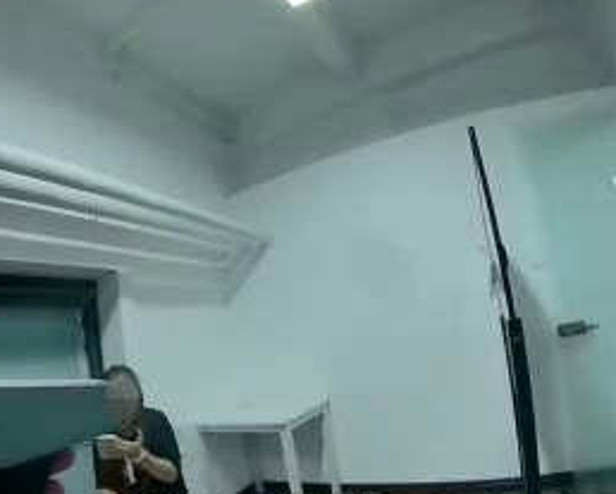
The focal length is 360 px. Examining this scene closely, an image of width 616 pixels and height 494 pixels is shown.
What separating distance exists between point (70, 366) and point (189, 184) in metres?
1.60

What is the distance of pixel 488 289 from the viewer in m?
2.06

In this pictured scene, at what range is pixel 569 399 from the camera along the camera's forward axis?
168.8 cm

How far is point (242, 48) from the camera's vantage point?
107.52 inches

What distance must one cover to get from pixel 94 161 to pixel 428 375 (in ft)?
8.44

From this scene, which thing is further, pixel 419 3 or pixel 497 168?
pixel 419 3

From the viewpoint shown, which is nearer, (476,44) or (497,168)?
(497,168)

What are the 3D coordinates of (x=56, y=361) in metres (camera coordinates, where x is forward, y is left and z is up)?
(1.996, 1.608, -0.651)

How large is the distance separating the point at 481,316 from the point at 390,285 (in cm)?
64.0

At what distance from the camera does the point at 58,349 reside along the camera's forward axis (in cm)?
203.4

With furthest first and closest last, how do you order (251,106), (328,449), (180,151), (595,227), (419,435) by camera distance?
1. (251,106)
2. (180,151)
3. (328,449)
4. (419,435)
5. (595,227)

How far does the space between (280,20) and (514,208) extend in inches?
83.07

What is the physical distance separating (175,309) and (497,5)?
336.4 centimetres

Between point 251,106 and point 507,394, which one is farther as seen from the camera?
point 251,106

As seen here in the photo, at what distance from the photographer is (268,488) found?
2583mm

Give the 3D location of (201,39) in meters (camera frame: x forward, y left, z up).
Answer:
(2.567, 0.796, 1.543)

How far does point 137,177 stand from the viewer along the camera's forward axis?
2475 mm

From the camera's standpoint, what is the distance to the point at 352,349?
2445 mm

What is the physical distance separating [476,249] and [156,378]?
2237mm

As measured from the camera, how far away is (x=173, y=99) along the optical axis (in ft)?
9.43

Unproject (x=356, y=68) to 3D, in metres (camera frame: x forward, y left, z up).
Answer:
(2.891, -0.371, 1.483)

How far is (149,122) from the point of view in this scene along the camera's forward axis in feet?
8.84

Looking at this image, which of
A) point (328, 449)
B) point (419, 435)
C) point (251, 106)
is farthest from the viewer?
point (251, 106)
